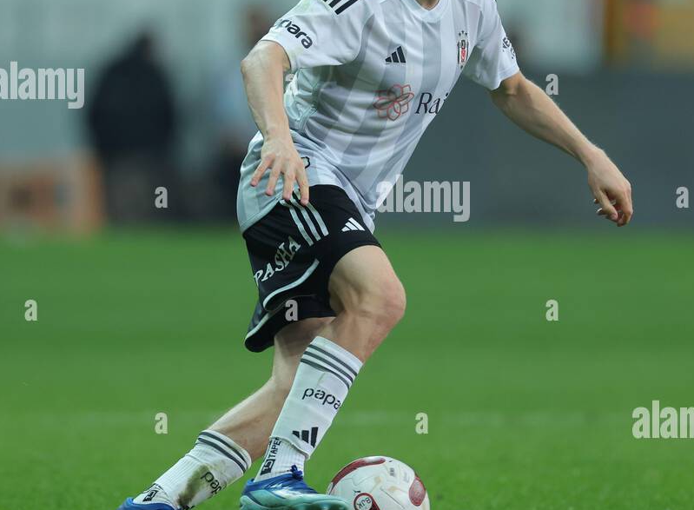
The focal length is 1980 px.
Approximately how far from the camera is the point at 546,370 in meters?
12.5

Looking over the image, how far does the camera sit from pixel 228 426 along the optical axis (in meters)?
6.49

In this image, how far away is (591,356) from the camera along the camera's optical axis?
13.2 m

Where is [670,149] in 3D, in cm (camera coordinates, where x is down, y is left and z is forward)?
(-111, -342, 2080)

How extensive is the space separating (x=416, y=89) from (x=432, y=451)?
3089 mm

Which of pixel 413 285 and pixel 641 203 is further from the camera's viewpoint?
pixel 641 203

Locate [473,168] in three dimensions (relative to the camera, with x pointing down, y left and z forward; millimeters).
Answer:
(-921, -1344, 20910)

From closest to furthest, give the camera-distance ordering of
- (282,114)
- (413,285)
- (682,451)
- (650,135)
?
(282,114)
(682,451)
(413,285)
(650,135)

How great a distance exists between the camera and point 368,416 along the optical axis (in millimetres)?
10472

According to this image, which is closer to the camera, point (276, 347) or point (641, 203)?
point (276, 347)

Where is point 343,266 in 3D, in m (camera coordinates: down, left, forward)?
(0.03, 0.01, 6.05)

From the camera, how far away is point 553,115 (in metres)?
6.72

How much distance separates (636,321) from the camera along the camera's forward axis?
1509 cm

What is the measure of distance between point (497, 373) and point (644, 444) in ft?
9.82

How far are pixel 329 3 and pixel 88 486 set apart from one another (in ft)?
8.59

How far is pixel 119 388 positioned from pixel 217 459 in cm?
513

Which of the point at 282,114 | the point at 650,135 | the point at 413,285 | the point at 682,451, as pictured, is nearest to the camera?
the point at 282,114

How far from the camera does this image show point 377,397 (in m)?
11.3

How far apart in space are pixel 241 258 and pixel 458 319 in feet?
14.2

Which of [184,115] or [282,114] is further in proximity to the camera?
[184,115]

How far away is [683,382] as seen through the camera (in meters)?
11.6

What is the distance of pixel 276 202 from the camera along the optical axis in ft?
20.5

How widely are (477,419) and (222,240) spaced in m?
11.1
